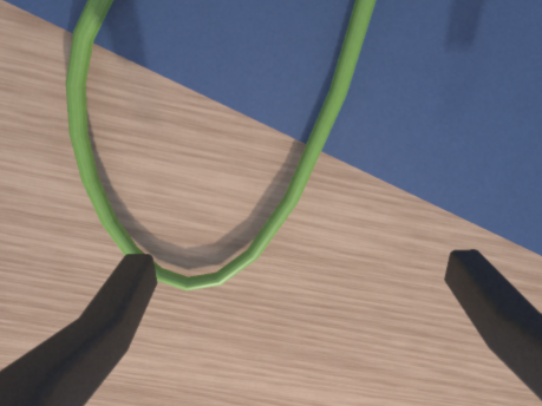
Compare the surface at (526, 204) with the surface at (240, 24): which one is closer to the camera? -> The surface at (240, 24).
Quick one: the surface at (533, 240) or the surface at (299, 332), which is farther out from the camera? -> The surface at (299, 332).
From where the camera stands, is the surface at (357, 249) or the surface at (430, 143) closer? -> The surface at (430, 143).
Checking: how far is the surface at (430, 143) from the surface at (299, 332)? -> 10.1 cm.
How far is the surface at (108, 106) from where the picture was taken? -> 12.9 cm.
